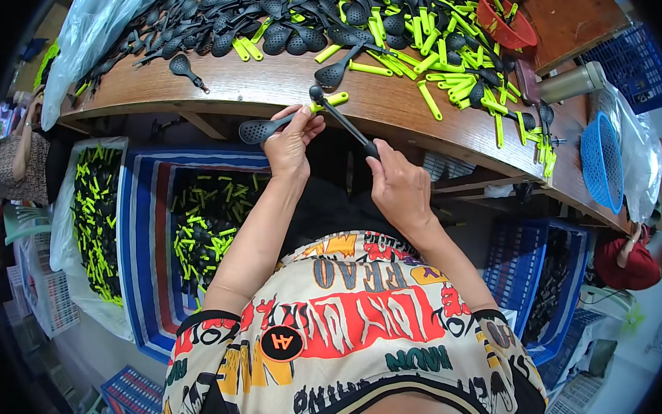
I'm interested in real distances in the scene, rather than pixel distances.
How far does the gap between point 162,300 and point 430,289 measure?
3.852ft

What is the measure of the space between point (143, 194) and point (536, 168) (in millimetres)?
1293

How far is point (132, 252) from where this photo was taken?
2.151 feet

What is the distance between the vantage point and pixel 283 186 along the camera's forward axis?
12.70 inches

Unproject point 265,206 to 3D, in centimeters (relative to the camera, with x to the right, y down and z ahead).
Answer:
(-9.2, -0.1, 32.1)

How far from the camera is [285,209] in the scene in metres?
0.34

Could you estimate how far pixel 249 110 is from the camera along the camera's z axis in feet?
1.20

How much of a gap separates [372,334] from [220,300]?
0.685 ft

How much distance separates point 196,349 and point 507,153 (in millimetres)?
585

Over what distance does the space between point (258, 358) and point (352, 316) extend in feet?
0.33

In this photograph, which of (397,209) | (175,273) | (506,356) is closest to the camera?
(506,356)

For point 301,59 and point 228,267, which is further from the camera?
point 301,59

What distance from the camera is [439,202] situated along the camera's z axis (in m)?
1.11

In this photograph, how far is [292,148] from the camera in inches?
12.53

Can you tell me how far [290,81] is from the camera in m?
0.35

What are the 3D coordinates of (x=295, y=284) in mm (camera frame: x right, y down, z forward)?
(-39, 84, 241)

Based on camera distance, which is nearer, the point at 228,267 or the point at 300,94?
the point at 228,267

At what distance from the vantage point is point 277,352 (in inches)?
6.72

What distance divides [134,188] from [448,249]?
3.347ft

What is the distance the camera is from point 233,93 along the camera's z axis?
1.128ft

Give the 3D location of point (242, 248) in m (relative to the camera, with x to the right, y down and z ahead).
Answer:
(-0.128, 0.060, 0.315)

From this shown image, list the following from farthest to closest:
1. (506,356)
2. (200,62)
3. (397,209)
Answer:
(200,62), (397,209), (506,356)

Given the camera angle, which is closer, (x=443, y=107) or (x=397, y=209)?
(x=397, y=209)
